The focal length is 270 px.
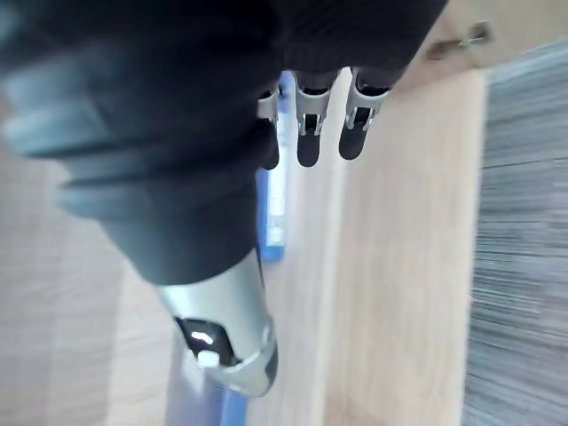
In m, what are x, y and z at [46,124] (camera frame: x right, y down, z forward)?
(-0.038, -0.016, 0.044)

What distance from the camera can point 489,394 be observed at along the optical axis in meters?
0.527

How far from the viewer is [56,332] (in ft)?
1.414

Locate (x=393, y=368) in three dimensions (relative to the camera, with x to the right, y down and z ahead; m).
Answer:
(0.267, 0.329, 0.609)

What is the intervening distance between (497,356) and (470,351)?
0.046 meters

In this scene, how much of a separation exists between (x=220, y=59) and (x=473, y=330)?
70.7 centimetres

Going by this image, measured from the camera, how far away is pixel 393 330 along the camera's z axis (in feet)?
2.025

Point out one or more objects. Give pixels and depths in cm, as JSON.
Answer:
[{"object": "folder", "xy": [276, 213], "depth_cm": 35.0}]

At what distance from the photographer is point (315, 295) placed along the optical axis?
293 mm

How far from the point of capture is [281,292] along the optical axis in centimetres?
33.0

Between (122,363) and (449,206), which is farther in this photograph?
(449,206)

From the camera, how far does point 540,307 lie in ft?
1.582

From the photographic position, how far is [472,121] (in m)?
0.555

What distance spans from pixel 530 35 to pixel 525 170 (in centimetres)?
23.8

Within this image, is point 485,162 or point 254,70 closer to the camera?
point 254,70

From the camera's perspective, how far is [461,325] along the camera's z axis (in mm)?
540

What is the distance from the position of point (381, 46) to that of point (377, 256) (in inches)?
25.66

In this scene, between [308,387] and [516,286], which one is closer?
[308,387]
